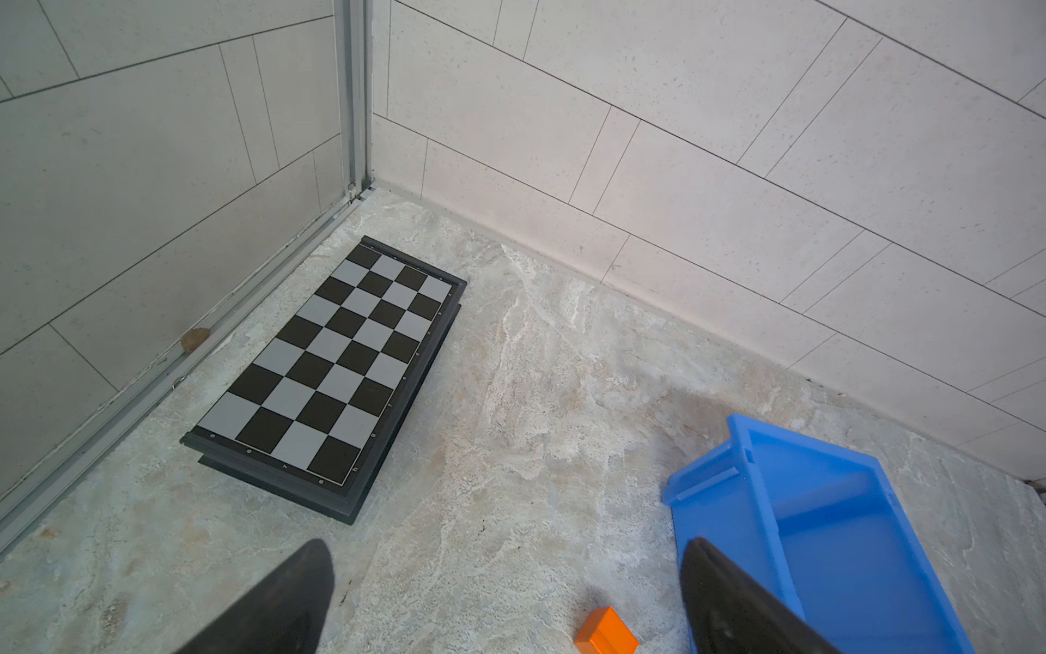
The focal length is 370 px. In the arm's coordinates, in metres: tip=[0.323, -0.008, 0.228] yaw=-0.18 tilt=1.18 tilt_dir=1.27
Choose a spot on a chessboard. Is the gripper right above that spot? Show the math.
Chessboard: pixel (299, 430)
Going straight down, the gripper lands at: (422, 616)
Offset right in the image ≈ -0.108 m
Offset up in the image ≈ 0.098 m
Image right, in the arm's axes = (cos(yaw), sin(yaw)) = (cos(-0.18), sin(-0.18)) = (0.984, -0.179)
Image up, in the arm's axes = (-sin(yaw), cos(yaw)) = (0.179, 0.984)
Move = offset right × image right + offset up × image up = -0.108 × (0.984, -0.179) + 0.098 × (0.179, 0.984) = (-0.089, 0.116) m
New position = tip + move = (0.323, -0.008) + (-0.089, 0.116) = (0.234, 0.108) m
Distance to move = √((-0.089)² + 0.116²) = 0.146 m
Lined up (within 0.02 m)? 0.146 ≥ 0.02, so no
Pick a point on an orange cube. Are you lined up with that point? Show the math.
Orange cube: pixel (608, 625)
Going straight down, the gripper lands at: (422, 616)
Offset right in the image ≈ 0.131 m
Offset up in the image ≈ -0.004 m
Image right, in the arm's axes = (cos(yaw), sin(yaw)) = (cos(-0.18), sin(-0.18)) = (0.984, -0.179)
Image up, in the arm's axes = (-sin(yaw), cos(yaw)) = (0.179, 0.984)
Move = offset right × image right + offset up × image up = 0.131 × (0.984, -0.179) + (-0.004) × (0.179, 0.984) = (0.128, -0.027) m
New position = tip + move = (0.323, -0.008) + (0.128, -0.027) = (0.451, -0.035) m
Distance to move = √(0.128² + (-0.027)²) = 0.131 m
Lined up (within 0.02 m)? 0.131 ≥ 0.02, so no
